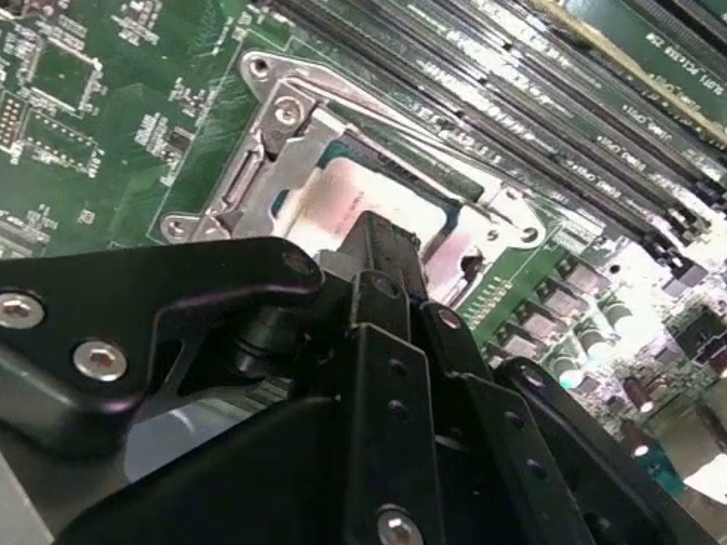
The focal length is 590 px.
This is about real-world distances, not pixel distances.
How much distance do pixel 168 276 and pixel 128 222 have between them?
0.100m

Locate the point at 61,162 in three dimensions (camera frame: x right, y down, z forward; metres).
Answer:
(-0.090, -0.033, 0.171)

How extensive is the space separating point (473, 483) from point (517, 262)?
113mm

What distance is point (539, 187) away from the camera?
6.97 inches

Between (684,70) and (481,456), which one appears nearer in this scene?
(481,456)

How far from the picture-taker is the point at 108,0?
149 millimetres

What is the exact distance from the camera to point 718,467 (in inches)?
7.82

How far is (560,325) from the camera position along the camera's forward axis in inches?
7.99

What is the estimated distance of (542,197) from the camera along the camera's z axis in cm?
17.9

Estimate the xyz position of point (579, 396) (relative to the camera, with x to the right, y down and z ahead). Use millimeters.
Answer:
(80, 46, 220)

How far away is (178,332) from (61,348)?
0.024m

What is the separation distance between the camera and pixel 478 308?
0.655ft

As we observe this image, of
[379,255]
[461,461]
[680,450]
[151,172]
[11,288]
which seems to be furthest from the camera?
[680,450]

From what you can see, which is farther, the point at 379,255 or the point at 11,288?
the point at 379,255

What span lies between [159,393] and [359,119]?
9.9 centimetres

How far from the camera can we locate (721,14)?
0.154 meters

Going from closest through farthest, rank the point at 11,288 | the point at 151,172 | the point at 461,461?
the point at 11,288, the point at 461,461, the point at 151,172

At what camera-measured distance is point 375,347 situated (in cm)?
9.7

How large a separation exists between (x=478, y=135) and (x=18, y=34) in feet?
0.422

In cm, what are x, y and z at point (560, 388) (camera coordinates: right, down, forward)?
(4.1, 2.4, 12.5)

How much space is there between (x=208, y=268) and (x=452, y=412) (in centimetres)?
5.0

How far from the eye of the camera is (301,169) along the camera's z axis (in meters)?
0.166

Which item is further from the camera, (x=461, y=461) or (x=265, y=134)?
(x=265, y=134)
